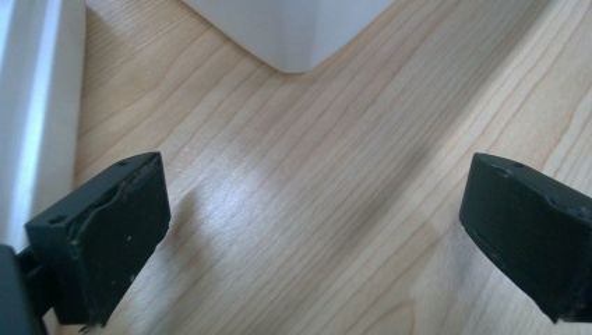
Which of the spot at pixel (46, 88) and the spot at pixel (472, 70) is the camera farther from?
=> spot at pixel (472, 70)
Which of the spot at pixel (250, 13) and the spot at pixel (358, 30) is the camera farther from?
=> spot at pixel (358, 30)
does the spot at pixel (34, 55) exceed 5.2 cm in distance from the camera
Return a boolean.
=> True
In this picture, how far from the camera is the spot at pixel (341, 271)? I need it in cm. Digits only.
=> 10.3
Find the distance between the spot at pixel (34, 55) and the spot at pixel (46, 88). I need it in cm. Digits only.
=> 1.3
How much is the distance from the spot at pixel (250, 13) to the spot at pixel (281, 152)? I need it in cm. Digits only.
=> 5.0
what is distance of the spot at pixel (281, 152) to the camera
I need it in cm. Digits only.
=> 11.7
